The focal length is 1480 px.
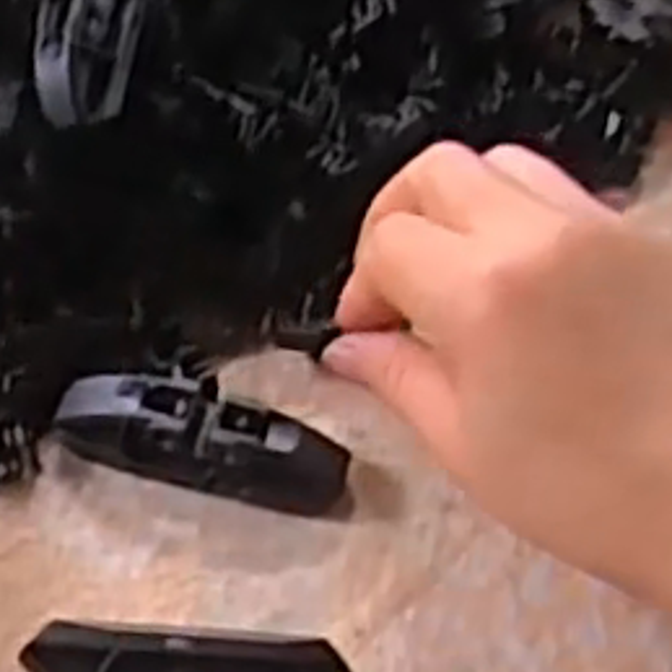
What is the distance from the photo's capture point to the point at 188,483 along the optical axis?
36.4 cm

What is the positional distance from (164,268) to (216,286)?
1.4cm

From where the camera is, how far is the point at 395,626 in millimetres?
351

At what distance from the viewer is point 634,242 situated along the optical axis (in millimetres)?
327

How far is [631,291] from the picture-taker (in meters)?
0.325

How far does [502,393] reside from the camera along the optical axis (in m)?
0.324

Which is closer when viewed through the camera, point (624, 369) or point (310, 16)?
point (624, 369)

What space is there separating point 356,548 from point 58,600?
7.3 cm

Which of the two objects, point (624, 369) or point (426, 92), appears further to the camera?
point (426, 92)

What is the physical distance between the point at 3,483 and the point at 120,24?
12.2cm

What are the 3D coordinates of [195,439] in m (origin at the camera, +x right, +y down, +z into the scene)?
(-0.034, 0.025, 0.360)

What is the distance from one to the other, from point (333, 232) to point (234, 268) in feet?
0.091

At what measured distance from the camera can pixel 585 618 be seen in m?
0.356

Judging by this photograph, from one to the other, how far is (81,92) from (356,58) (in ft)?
0.277

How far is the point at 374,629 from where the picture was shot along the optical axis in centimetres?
35.0

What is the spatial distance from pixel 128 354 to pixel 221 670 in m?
0.094

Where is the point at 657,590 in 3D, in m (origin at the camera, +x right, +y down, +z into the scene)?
(0.068, 0.054, 0.318)

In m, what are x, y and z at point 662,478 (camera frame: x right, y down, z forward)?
(0.069, 0.030, 0.316)

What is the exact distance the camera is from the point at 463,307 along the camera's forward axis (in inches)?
12.79

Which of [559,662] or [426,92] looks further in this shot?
[426,92]

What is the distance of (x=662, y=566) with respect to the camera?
12.44 inches
